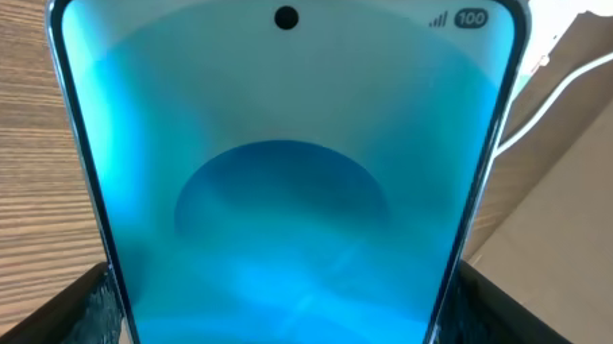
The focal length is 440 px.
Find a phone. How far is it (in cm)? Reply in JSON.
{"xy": [286, 96], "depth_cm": 6.8}
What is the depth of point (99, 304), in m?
0.075
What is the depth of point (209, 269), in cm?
8.4
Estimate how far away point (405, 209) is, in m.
0.079
